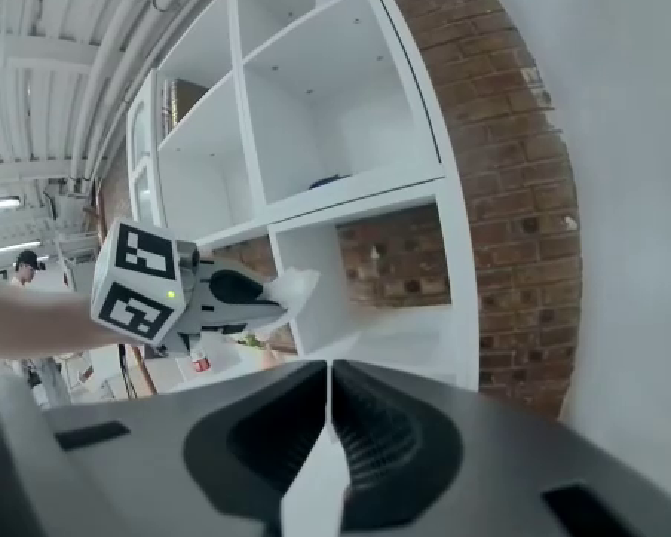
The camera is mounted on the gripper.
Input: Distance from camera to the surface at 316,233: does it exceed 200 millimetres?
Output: yep
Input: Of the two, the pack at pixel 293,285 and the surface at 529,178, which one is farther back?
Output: the surface at 529,178
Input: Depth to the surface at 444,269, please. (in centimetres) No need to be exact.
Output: 55 centimetres
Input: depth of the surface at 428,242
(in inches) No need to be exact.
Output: 22 inches
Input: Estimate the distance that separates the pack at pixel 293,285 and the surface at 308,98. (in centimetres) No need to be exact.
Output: 49 centimetres
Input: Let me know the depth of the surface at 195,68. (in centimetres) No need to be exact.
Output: 52 centimetres
